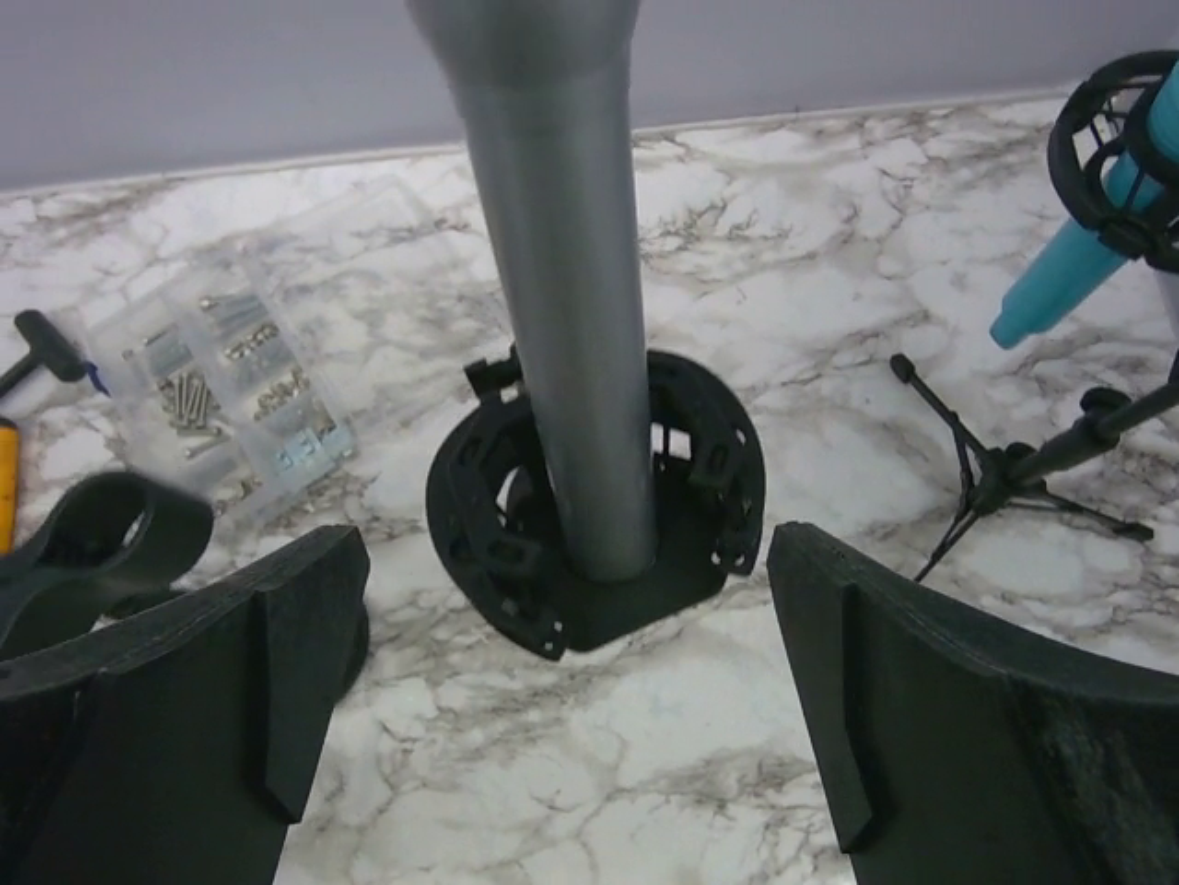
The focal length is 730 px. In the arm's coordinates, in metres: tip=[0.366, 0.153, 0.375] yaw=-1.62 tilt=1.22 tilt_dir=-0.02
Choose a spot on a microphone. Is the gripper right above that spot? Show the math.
Microphone: at (1119, 229)
Going straight down, the gripper lands at: (600, 602)
Gap right in the picture ≈ 0.200 m
Gap up in the picture ≈ 0.136 m
Picture right, in the arm's axes = (cos(yaw), sin(yaw)) = (cos(-1.62), sin(-1.62)) = (-0.049, -0.999)
Picture up, in the arm's axes = (-sin(yaw), cos(yaw)) = (0.999, -0.049)
Move = gap right · picture right + gap up · picture up = 0.200 · (-0.049, -0.999) + 0.136 · (0.999, -0.049) = (0.126, -0.206) m
New position = tip + move = (0.366, 0.153) + (0.126, -0.206) = (0.492, -0.053) m
Length of the move = √(0.126² + (-0.206)²) = 0.241 m
Lined up (within 0.02 m)? 0.241 ≥ 0.02, so no
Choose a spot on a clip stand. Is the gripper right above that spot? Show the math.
Clip stand: at (1014, 471)
Going straight down, the gripper lands at: (600, 602)
Gap right in the picture ≈ 0.230 m
Gap up in the picture ≈ 0.094 m
Picture right, in the arm's axes = (cos(yaw), sin(yaw)) = (cos(-1.62), sin(-1.62)) = (-0.049, -0.999)
Picture up, in the arm's axes = (-sin(yaw), cos(yaw)) = (0.999, -0.049)
Move = gap right · picture right + gap up · picture up = 0.230 · (-0.049, -0.999) + 0.094 · (0.999, -0.049) = (0.083, -0.234) m
New position = tip + move = (0.366, 0.153) + (0.083, -0.234) = (0.449, -0.081) m
Length of the move = √(0.083² + (-0.234)²) = 0.248 m
Lined up (within 0.02 m)? 0.248 ≥ 0.02, so no
